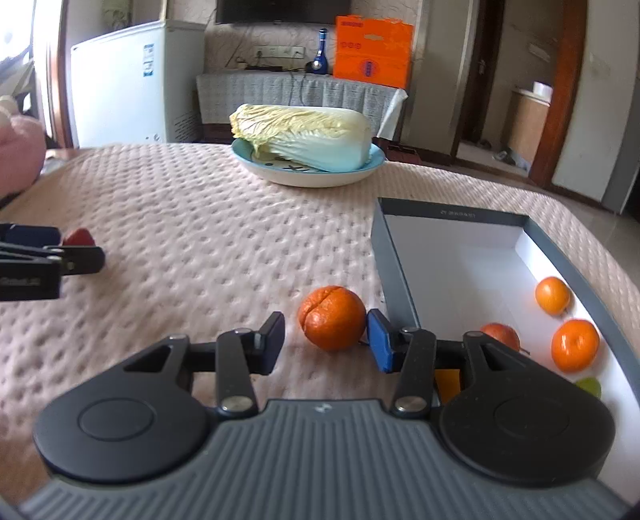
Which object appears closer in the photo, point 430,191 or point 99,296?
point 99,296

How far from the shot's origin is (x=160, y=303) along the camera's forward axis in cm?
18.3

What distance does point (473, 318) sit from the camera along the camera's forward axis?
196mm

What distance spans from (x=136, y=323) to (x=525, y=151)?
3331mm

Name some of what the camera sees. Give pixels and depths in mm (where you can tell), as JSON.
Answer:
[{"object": "napa cabbage", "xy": [303, 133], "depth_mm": 345}, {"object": "blue plate", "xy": [309, 175], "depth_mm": 307}, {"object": "orange", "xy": [332, 316], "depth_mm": 156}, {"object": "reddish fruit", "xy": [500, 334]}, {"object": "grey box", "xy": [394, 272], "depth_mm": 183}, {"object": "green fruit", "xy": [589, 385]}]

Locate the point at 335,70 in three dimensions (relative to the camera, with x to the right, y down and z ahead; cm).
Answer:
(6.3, -98.0, 145.3)

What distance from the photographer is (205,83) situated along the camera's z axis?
1.50 m

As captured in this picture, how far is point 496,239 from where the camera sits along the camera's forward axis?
0.27 m

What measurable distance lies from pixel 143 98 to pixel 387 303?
5.970 feet

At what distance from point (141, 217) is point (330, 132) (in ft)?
0.77

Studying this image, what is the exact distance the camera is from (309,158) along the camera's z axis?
0.36 m

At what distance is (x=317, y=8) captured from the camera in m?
1.46

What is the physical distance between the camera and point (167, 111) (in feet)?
4.66

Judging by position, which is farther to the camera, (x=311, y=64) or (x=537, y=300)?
(x=311, y=64)

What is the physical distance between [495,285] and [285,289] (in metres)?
0.18

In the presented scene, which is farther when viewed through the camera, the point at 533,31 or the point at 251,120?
the point at 533,31

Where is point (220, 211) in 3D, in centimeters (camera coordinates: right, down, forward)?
(-10.6, -3.5, 28.9)

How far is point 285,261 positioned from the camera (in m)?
0.24
